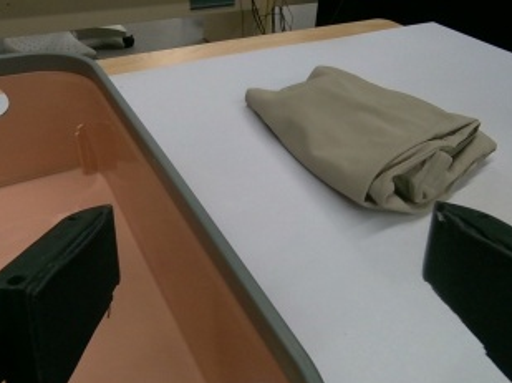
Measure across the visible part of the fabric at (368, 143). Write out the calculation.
True size: about 19.3 cm
Endpoints: (246, 98), (459, 177)
Size in the image = sqrt((459 - 246)^2 + (177 - 98)^2) = 227 px
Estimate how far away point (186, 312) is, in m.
0.169
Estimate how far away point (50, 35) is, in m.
1.687
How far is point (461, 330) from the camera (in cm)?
19.8
